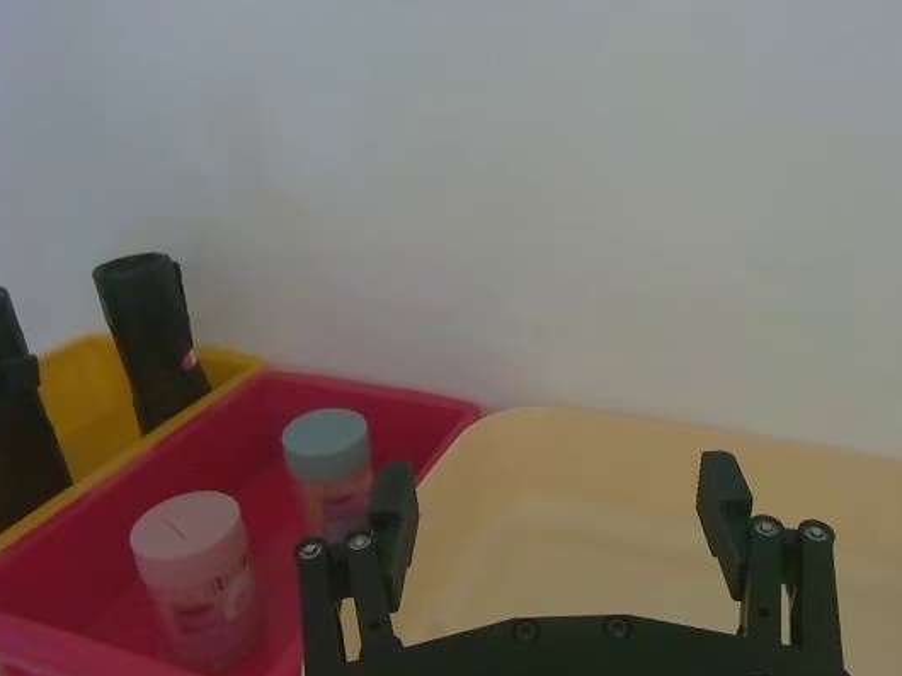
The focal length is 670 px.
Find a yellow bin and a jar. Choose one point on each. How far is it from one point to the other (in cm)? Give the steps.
Yellow bin: at (82, 378), depth ≈ 52.1 cm
Jar: at (325, 441), depth ≈ 38.4 cm
Offset across the image ≈ 23.7 cm
Depth offset = 52.1 − 38.4 = 13.7 cm
Distance = √(offset across the image² + depth offset²) = √(23.7² + 13.7²) = 27.4 cm
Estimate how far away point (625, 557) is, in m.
0.412
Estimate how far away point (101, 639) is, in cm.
35.5
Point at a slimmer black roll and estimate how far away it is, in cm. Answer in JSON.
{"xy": [140, 288], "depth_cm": 41.3}
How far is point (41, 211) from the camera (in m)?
0.534
